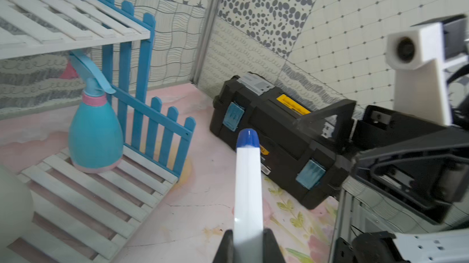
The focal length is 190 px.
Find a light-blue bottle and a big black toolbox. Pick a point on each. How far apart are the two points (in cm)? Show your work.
Light-blue bottle: at (95, 139), depth ≈ 33.2 cm
Big black toolbox: at (281, 114), depth ≈ 51.3 cm
Gap across the image ≈ 35.4 cm
Depth gap = 51.3 - 33.2 = 18.1 cm
Straight-line distance = √(gap across the image² + depth gap²) = √(35.4² + 18.1²) = 39.8 cm
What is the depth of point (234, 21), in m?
0.710
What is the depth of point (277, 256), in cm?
7.5
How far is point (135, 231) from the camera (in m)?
0.336
